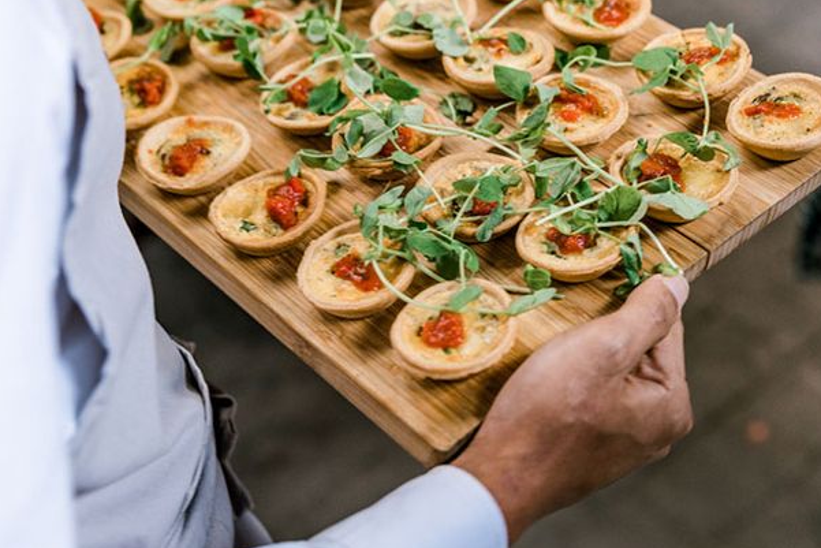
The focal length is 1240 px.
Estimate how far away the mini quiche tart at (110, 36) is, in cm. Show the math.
Opposite edges: (91, 5), (111, 60)
True size ≈ 2.9 cm
Apparent size = √((111 − 91)² + (60 − 5)²) = 59 px
Distance from the camera = focal length × true size ÷ apparent size = 1240 × 2.9 ÷ 59 = 60.9 cm
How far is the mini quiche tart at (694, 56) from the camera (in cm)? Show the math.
Opposite edges: (643, 50), (750, 50)
True size ≈ 4.7 cm
Apparent size = 750 − 643 = 107 px
Distance from the camera = focal length × true size ÷ apparent size = 1240 × 4.7 ÷ 107 = 54.5 cm
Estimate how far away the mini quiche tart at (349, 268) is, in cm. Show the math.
Opposite edges: (310, 242), (391, 305)
True size ≈ 4.0 cm
Apparent size = √((391 − 310)² + (305 − 242)²) = 103 px
Distance from the camera = focal length × true size ÷ apparent size = 1240 × 4.0 ÷ 103 = 48.2 cm
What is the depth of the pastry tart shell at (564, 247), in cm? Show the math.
Opposite edges: (514, 240), (621, 259)
True size ≈ 4.2 cm
Apparent size = √((621 − 514)² + (259 − 240)²) = 109 px
Distance from the camera = focal length × true size ÷ apparent size = 1240 × 4.2 ÷ 109 = 47.8 cm
